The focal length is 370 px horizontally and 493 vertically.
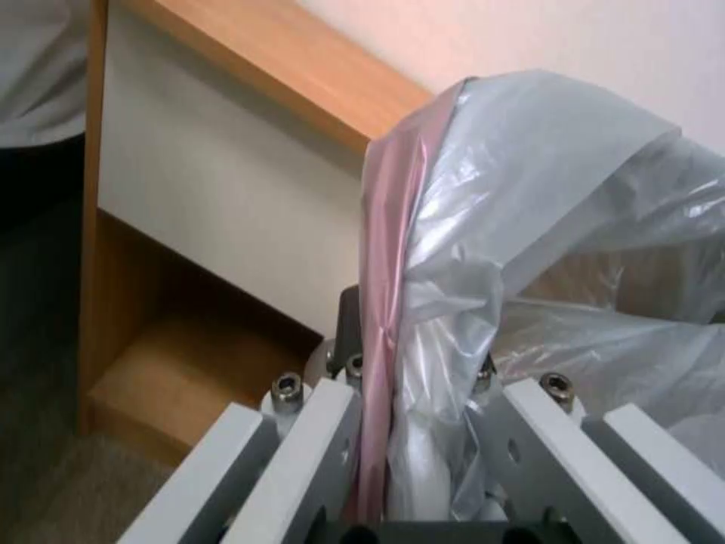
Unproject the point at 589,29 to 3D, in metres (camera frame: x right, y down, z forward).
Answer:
(0.322, -0.259, 0.519)

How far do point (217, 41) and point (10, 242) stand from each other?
1.223ft

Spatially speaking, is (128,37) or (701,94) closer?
(128,37)

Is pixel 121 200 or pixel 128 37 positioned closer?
pixel 128 37

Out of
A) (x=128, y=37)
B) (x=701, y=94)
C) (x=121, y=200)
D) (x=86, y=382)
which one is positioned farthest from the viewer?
(x=701, y=94)

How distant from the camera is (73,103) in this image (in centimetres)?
37.9

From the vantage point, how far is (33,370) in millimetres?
506

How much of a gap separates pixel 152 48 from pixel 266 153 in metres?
0.106

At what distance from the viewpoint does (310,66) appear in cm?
33.9

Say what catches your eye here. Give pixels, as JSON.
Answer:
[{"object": "bag", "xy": [386, 304]}]

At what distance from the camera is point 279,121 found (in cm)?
29.4

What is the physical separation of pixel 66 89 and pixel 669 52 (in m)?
0.753

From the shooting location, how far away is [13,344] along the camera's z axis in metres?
0.498

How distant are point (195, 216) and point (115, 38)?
0.401 ft

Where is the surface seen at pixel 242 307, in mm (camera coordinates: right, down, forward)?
(-215, 46, 657)

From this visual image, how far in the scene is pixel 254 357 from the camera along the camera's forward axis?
24.03 inches

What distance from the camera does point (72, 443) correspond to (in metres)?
0.478

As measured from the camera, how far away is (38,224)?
0.465 metres
